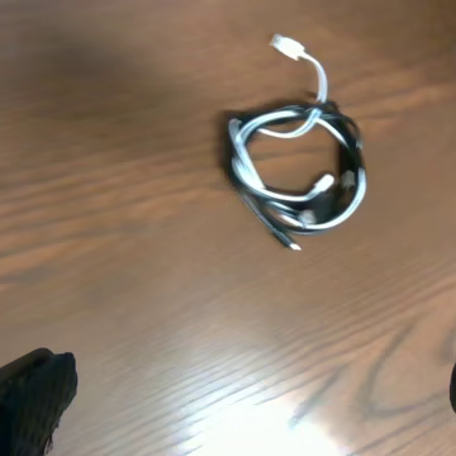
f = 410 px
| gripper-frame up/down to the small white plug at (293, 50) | Up 0.053 m. |
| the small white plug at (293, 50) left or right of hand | Right. |
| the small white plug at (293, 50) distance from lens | 0.388 m. |
